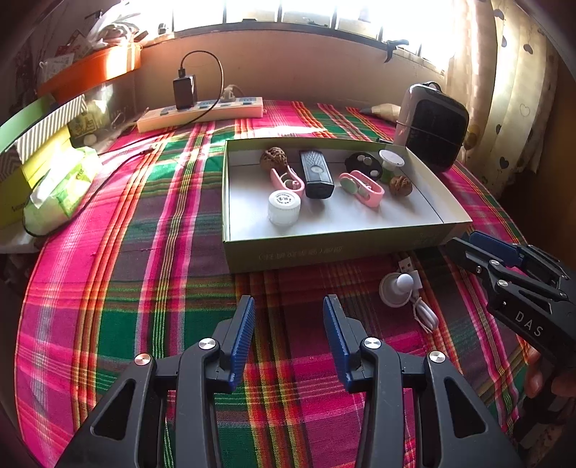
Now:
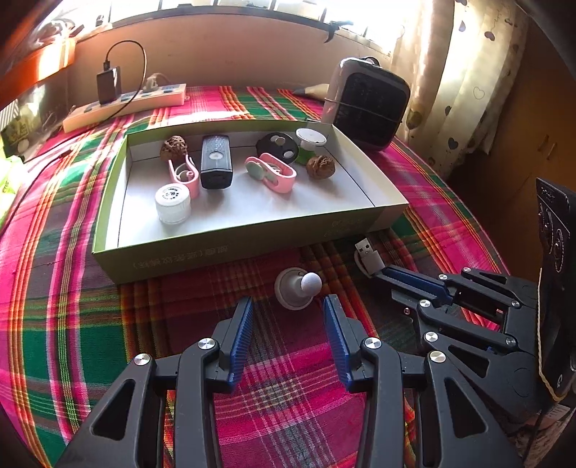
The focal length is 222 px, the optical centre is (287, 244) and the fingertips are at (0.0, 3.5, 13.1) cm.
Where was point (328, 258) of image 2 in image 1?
[412, 264]
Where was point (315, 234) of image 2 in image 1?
[401, 244]
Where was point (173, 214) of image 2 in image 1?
[286, 216]
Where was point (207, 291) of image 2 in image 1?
[320, 284]
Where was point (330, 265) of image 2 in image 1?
[415, 270]
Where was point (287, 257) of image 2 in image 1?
[381, 261]
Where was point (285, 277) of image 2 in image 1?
[389, 277]
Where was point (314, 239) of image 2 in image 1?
[400, 248]
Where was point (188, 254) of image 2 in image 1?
[309, 251]
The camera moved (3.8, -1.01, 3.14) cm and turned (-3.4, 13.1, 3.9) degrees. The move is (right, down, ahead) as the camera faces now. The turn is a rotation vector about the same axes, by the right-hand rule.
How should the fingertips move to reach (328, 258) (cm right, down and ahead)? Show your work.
Match in image 1: (412, 264)
Lens distortion: too large to triangulate
Depth: about 16.6 cm
Right of the camera = (x - centre x) * depth / focal length = (328 - 287) * 16.6 / 222 = 3.1 cm
Down from the camera = (y - centre y) * depth / focal length = (258 - 244) * 16.6 / 222 = 1.0 cm
Offset = (right, down, depth) - fingertips = (3.1, 1.0, 16.6) - (0.0, 3.5, 13.1) = (3.1, -2.5, 3.5) cm
If I closed now, would that point be between the fingertips? no
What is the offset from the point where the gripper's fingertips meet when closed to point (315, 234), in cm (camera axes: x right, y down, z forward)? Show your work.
Match in image 1: (401, 244)
Lens distortion: too large to triangulate
Depth: about 15.7 cm
Right of the camera = (x - centre x) * depth / focal length = (315 - 287) * 15.7 / 222 = 2.0 cm
Down from the camera = (y - centre y) * depth / focal length = (234 - 244) * 15.7 / 222 = -0.7 cm
Offset = (right, down, depth) - fingertips = (2.0, -0.7, 15.7) - (0.0, 3.5, 13.1) = (2.0, -4.2, 2.6) cm
If I closed now, would that point be between the fingertips? no
